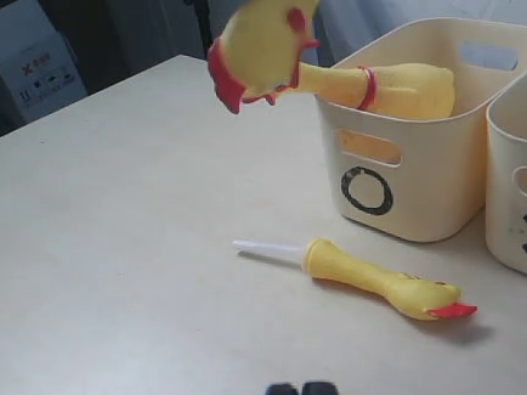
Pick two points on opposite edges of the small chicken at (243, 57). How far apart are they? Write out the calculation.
Physical span ≈ 7.6 cm
Opposite edges: (208, 57), (299, 57)
Apparent span = 299 - 208 = 91 px
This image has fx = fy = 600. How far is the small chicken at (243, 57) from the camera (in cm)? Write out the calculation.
Depth = focal length * physical span / apparent span = 600 * 7.6 / 91 = 50.1 cm
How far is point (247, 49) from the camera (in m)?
0.49
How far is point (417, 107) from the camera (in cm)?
59.7
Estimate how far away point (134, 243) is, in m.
0.68
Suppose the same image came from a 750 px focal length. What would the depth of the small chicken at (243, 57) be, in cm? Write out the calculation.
Depth = focal length * physical span / apparent span = 750 * 7.6 / 91 = 62.6 cm
